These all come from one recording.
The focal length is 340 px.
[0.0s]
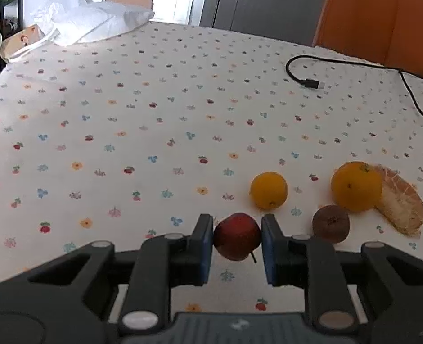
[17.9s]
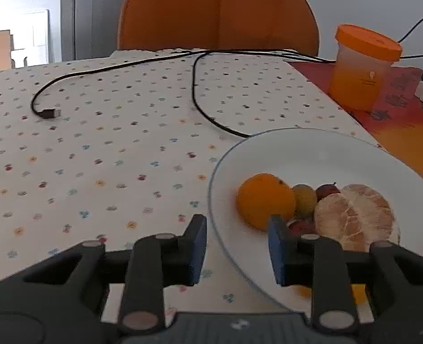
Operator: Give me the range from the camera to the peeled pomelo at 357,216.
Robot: 23.8 centimeters
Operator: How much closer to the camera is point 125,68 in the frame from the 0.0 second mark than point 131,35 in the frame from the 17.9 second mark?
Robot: 25.6 centimeters
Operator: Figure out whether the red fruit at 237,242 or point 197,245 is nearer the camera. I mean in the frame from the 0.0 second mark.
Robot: point 197,245
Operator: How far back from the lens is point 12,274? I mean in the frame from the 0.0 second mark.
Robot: 15.1 centimeters
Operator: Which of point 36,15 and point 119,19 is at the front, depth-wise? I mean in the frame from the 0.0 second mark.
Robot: point 119,19
